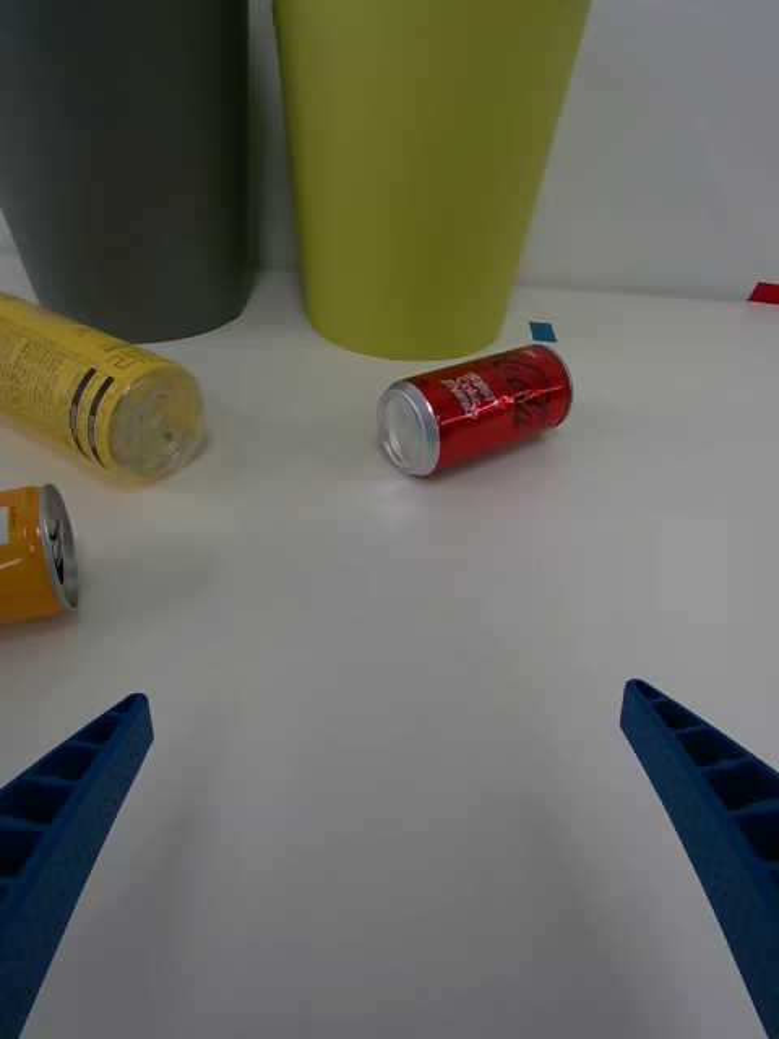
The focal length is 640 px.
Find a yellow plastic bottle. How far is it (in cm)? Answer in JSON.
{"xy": [93, 403], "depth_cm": 29.6}
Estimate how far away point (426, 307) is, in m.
0.436
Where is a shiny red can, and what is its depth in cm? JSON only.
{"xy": [474, 406], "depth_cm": 33.2}
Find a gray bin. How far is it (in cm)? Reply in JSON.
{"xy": [130, 155], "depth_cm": 37.6}
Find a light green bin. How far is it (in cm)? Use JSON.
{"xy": [426, 163], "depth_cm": 36.9}
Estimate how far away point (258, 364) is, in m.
0.445
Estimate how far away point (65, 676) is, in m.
0.241
